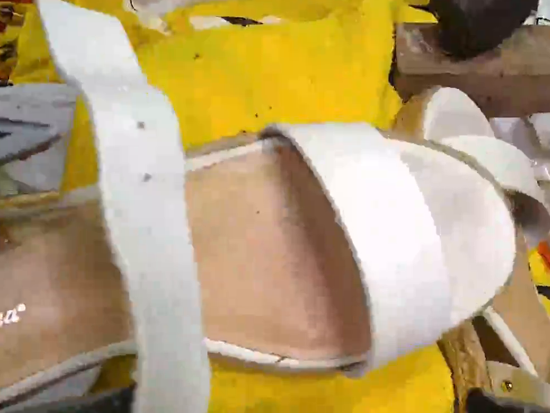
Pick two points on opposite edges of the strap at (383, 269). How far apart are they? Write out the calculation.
Physical size: about 8.3 cm
Edges: (333, 123), (411, 350)
Size in pixels = sqrt((411 - 333)^2 + (350 - 123)^2) = 240 px
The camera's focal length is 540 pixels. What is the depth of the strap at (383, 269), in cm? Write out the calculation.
Depth = focal length * physical size / size in pixels = 540 * 8.3 / 240 = 18.7 cm
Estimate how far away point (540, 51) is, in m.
0.290
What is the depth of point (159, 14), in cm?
32.7
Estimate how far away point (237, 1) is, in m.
0.356
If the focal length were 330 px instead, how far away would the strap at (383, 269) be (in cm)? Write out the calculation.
Depth = focal length * physical size / size in pixels = 330 * 8.3 / 240 = 11.4 cm
